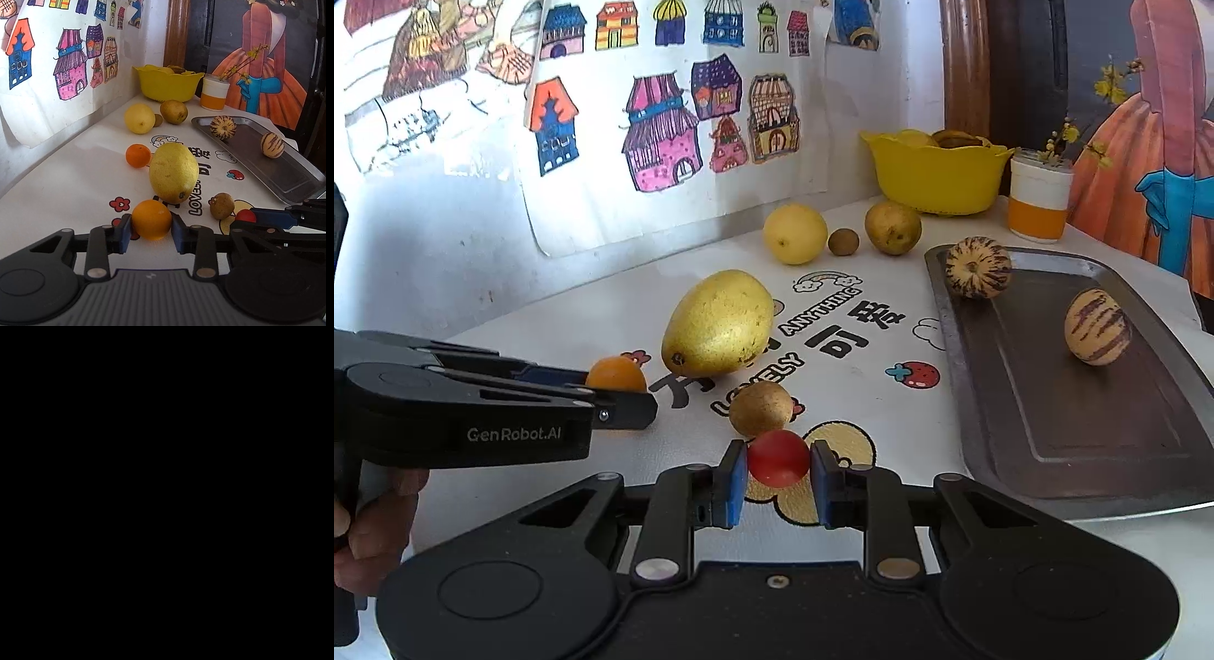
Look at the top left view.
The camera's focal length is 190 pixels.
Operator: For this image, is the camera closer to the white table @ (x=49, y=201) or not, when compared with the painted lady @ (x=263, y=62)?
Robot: yes
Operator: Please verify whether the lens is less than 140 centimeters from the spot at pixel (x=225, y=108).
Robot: yes
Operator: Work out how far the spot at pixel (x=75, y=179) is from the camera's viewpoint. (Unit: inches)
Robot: approximately 7.6 inches
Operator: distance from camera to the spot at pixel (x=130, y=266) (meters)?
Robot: approximately 0.127 meters
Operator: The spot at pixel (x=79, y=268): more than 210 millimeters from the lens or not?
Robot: no
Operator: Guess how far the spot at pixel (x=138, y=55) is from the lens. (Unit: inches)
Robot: approximately 20.6 inches
